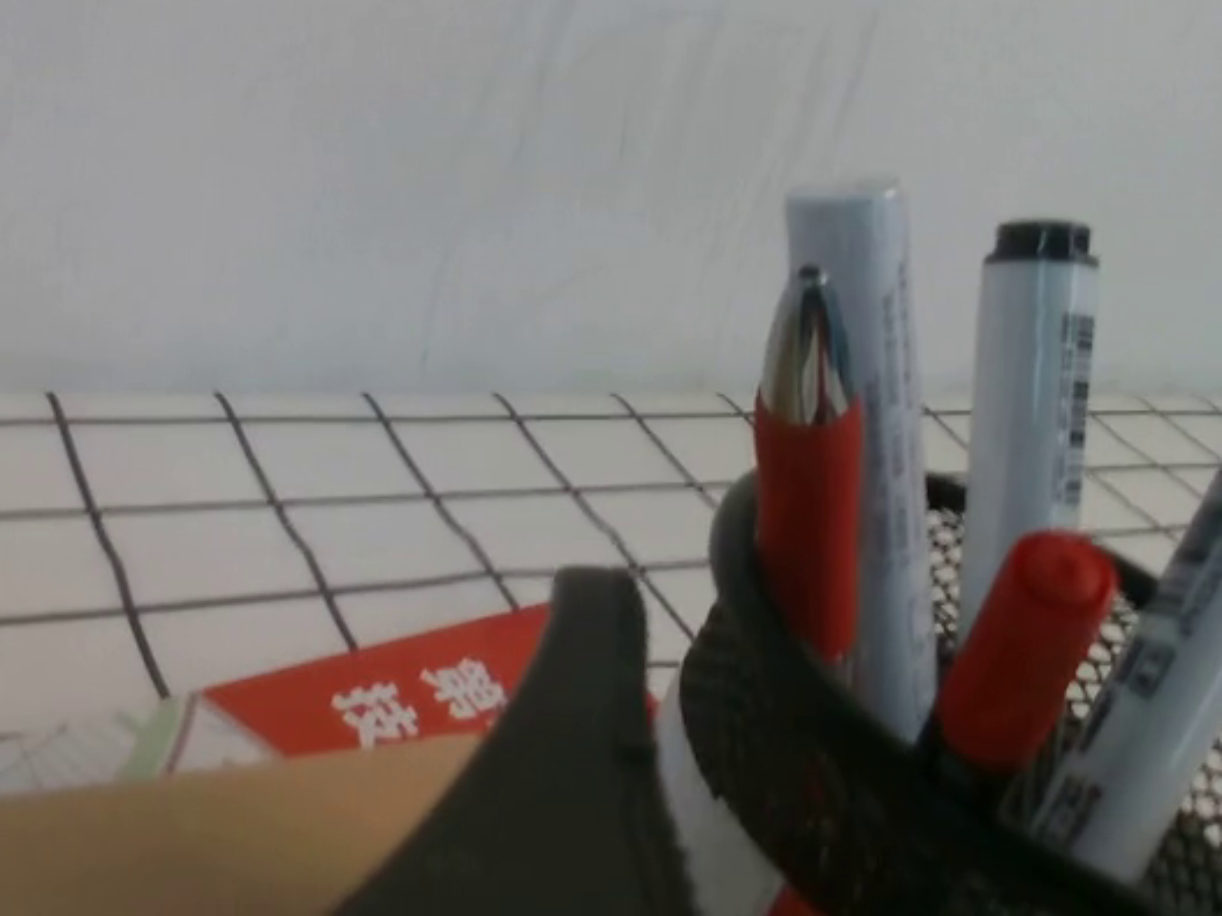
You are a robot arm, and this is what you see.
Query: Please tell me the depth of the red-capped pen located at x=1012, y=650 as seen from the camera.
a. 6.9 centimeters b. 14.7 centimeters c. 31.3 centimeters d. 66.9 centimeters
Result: b
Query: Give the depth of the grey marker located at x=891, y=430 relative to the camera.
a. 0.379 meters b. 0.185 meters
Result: b
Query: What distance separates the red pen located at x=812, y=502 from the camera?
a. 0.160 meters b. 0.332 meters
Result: a
